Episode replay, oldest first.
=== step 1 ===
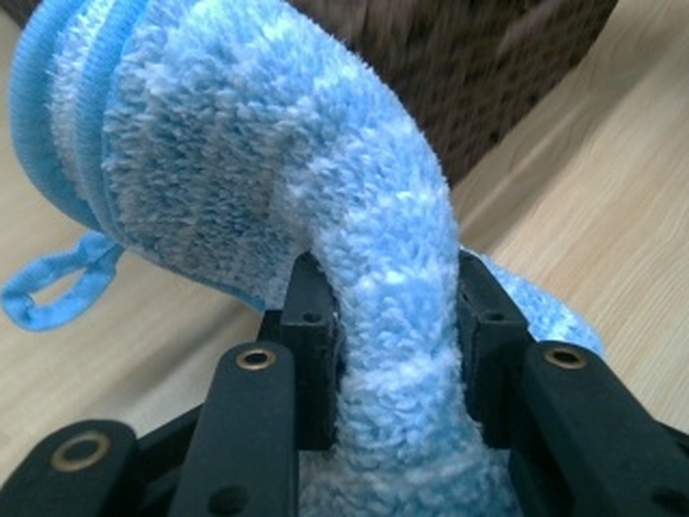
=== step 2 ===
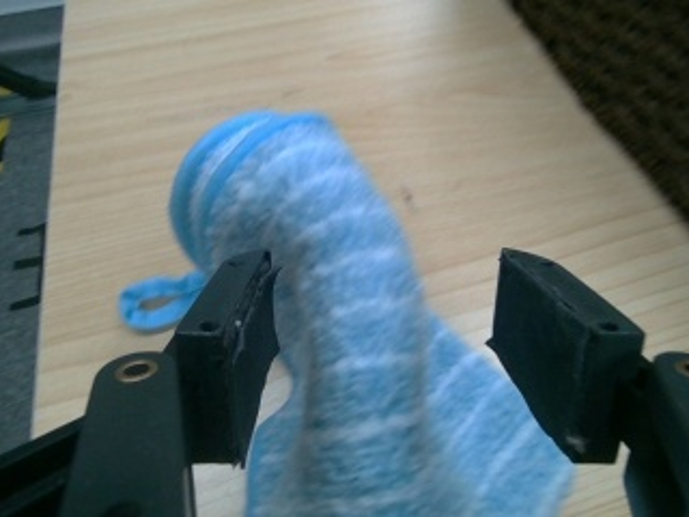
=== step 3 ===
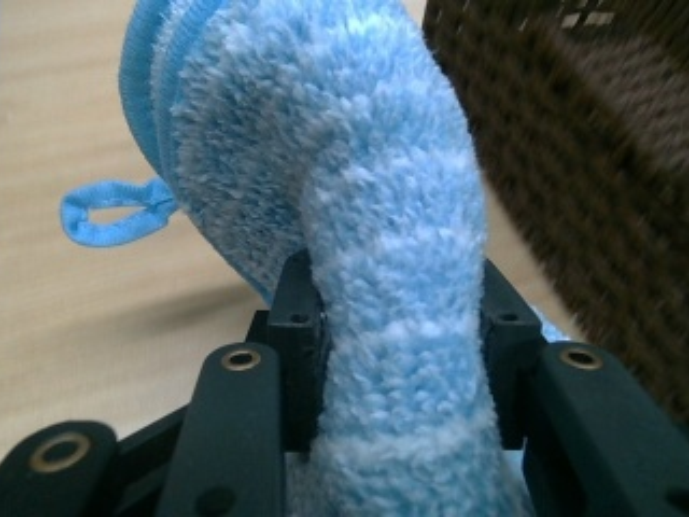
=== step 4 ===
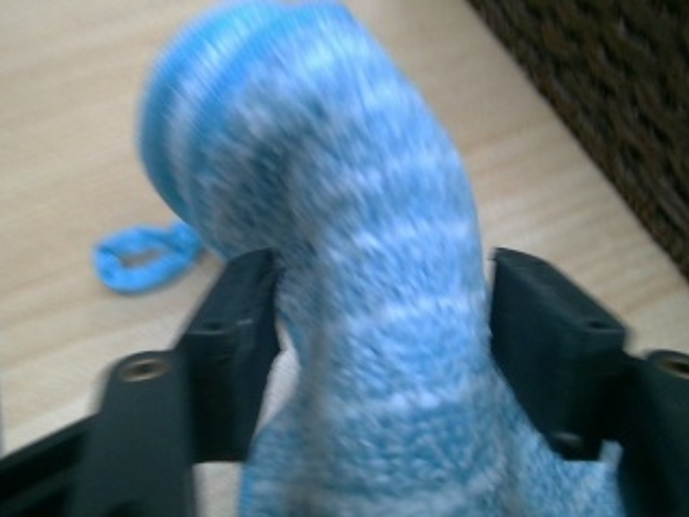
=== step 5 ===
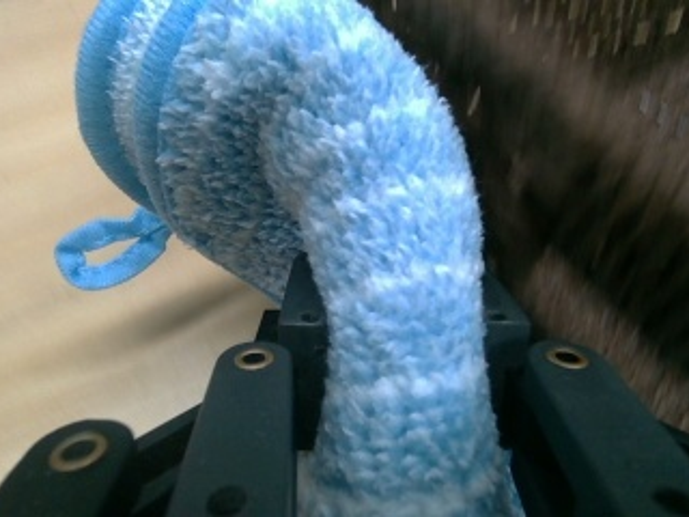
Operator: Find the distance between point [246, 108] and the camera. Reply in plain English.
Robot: 7.5 cm.
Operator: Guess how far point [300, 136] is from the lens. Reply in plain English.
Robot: Depth: 7.2 cm.
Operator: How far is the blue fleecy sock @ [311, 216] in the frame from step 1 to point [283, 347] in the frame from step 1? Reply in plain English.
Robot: About 2.6 cm apart.
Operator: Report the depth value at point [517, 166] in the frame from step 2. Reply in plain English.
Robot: The camera is 23.7 cm from point [517, 166] in the frame from step 2.
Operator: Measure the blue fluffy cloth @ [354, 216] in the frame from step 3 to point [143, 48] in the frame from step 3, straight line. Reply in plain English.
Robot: About 5.0 cm.
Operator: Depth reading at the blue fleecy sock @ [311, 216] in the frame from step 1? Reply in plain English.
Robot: It's roughly 8.8 cm from the lens.
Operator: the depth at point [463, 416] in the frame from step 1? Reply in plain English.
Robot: It's roughly 8.1 cm from the lens.
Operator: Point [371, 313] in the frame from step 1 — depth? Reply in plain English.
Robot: Close to 8.2 cm.
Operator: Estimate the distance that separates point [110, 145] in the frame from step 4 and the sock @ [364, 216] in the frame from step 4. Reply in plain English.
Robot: About 14.6 cm, straight-line.
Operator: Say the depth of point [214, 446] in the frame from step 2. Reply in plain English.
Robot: Close to 7.4 cm.
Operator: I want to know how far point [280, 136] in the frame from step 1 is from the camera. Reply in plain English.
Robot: 8.5 cm.
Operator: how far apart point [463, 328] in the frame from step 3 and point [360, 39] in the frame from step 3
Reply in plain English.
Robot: It comes to 4.8 cm.
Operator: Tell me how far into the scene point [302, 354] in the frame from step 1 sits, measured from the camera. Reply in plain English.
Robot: Its depth is about 7.7 cm.
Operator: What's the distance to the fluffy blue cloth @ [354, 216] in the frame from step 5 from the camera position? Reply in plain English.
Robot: It's roughly 7.2 cm from the lens.
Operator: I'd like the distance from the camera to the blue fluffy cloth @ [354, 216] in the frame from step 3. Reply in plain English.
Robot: Estimated at 7.4 cm.
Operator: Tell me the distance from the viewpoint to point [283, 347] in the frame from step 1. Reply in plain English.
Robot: Somewhere near 7.5 cm.
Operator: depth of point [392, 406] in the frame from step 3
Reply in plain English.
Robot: That's 6.8 cm.
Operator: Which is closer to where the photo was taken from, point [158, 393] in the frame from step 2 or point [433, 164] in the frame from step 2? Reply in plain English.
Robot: Point [158, 393] in the frame from step 2 is closer to the camera.
